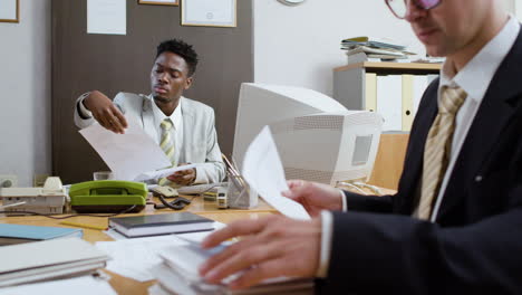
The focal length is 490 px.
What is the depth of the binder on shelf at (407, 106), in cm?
311.1
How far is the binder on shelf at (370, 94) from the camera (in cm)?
303.3
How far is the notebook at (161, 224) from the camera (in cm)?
120.2
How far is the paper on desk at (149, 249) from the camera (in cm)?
100.5
